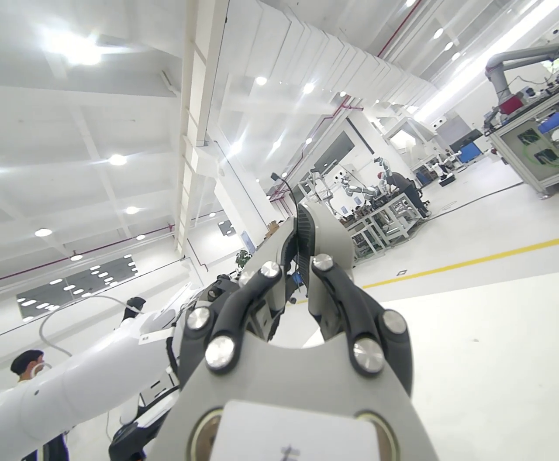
Query: Compute the depth of the surface at 66,146 in camera coordinates.
a) 2.9 m b) 5.2 m c) 9.4 m
Result: a) 2.9 m
Query: How far into the scene is the surface at 136,59, counting from the camera?
a) 2.6 m b) 1.7 m
Result: a) 2.6 m
Query: distance the surface at 136,59 and the surface at 66,146
a) 6.6 m b) 1.7 m c) 3.4 m
Result: b) 1.7 m
Query: Do you think the surface at 442,16 or the surface at 287,332 is closer to the camera?
a) the surface at 442,16 b) the surface at 287,332
Result: b) the surface at 287,332
